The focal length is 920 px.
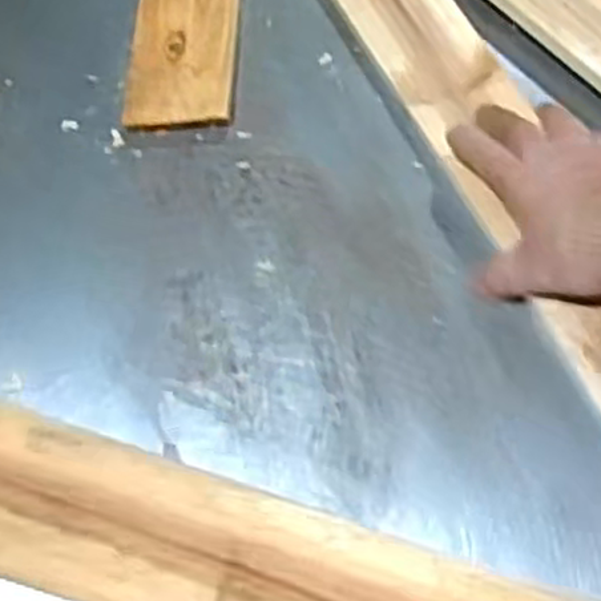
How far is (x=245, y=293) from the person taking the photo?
0.64 meters

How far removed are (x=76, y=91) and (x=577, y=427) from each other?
439 mm

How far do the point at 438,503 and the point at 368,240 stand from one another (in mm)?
180

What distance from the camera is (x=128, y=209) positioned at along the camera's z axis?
0.67 metres

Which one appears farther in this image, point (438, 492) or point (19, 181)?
point (19, 181)

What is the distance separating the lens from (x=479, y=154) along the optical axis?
0.61 metres

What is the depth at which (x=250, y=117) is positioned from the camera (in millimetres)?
681

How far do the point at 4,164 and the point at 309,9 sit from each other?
255mm

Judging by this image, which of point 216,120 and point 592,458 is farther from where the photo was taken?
point 216,120

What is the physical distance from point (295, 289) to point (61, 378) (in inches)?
6.43

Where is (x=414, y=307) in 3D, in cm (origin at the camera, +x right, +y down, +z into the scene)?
(7.8, 0.4, 62.8)

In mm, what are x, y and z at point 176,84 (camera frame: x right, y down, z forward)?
(-93, -161, 681)

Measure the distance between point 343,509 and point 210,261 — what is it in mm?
187

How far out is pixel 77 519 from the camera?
1.751 ft

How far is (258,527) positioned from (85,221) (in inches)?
10.82

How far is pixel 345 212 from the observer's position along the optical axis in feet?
2.13

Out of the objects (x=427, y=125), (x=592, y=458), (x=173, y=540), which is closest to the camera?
(x=173, y=540)

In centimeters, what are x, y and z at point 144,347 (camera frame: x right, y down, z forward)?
(-10.3, 2.9, 63.4)

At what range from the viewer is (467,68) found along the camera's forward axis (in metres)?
0.66

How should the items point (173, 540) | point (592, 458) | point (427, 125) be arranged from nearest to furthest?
point (173, 540)
point (592, 458)
point (427, 125)

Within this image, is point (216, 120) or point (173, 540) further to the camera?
point (216, 120)

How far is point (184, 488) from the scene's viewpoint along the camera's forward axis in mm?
516

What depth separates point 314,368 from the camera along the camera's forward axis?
24.31 inches
